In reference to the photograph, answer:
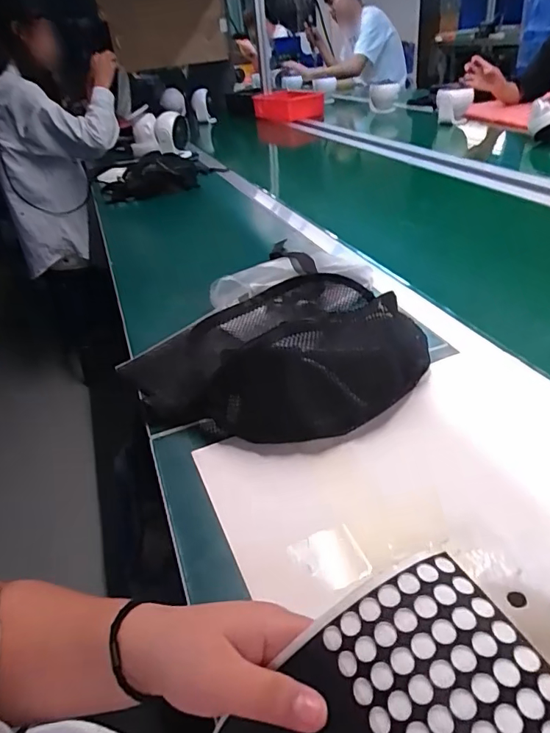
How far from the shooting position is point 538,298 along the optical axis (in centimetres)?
114.1

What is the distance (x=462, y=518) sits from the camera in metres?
0.39

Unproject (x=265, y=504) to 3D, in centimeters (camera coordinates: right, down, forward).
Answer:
(-0.8, 11.7, 40.8)

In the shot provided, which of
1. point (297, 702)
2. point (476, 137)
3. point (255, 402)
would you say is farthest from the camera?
point (476, 137)

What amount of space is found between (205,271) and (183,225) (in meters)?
0.15

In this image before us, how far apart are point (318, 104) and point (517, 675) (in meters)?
2.22

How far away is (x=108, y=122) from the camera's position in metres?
1.51

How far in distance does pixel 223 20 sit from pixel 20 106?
4.397 ft

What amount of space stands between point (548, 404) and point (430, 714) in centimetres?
35.1

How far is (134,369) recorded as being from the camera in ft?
1.84

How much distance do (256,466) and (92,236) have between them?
1.40 m

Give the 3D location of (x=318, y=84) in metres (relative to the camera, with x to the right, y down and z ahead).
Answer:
(0.235, -1.513, 2.572)

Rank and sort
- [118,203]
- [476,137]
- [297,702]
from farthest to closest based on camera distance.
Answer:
[476,137], [118,203], [297,702]

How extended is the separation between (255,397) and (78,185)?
1.41 meters

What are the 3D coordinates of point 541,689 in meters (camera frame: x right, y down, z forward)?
(0.110, 0.134, 0.198)

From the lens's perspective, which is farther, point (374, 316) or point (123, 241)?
point (123, 241)

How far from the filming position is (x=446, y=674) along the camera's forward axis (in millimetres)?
207

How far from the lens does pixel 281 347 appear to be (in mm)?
440

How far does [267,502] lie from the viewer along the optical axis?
408mm

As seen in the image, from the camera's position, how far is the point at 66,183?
5.052 feet

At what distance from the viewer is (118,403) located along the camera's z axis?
74.51 inches

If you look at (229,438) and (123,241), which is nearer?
(229,438)

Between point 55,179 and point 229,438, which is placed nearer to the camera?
point 229,438
